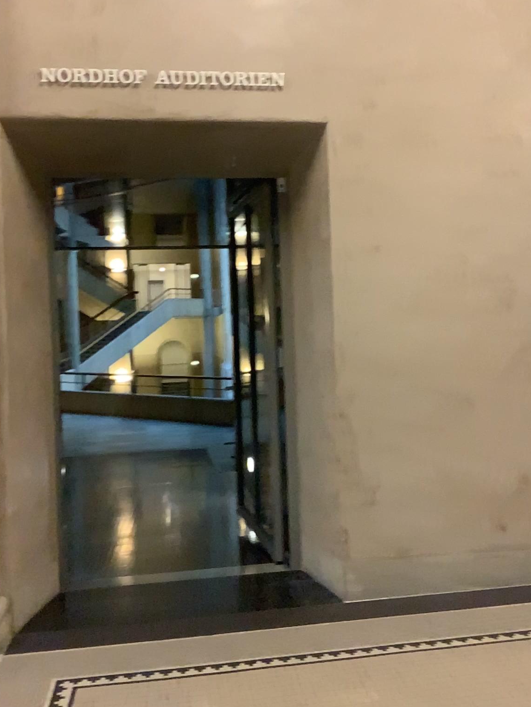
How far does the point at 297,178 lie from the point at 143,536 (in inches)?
97.4

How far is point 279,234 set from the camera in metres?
4.65

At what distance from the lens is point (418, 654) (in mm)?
3484

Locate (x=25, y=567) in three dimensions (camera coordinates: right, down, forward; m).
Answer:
(-1.30, 1.16, 4.12)

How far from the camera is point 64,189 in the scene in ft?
15.0

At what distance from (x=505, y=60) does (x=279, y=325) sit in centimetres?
208

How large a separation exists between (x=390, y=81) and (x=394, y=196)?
2.16 ft

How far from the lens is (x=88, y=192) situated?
4.73m

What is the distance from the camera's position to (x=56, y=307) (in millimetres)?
4559

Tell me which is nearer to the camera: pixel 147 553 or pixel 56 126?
pixel 56 126

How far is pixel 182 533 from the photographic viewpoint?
16.1ft

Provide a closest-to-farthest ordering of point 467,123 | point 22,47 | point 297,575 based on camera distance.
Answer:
point 22,47 < point 467,123 < point 297,575

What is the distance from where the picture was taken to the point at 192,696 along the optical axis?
322cm

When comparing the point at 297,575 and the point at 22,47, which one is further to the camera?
the point at 297,575

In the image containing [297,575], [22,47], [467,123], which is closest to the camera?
[22,47]

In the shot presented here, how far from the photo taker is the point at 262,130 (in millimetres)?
4085

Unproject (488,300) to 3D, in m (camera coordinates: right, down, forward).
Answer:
(1.30, -0.31, 4.28)

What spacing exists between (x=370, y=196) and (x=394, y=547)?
200 centimetres

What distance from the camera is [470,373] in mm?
4281

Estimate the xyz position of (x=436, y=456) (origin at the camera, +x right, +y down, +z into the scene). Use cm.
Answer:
(98, 59, 428)

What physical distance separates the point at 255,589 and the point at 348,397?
128 cm

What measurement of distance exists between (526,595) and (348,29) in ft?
10.9

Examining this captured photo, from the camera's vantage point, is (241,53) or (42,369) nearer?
(241,53)
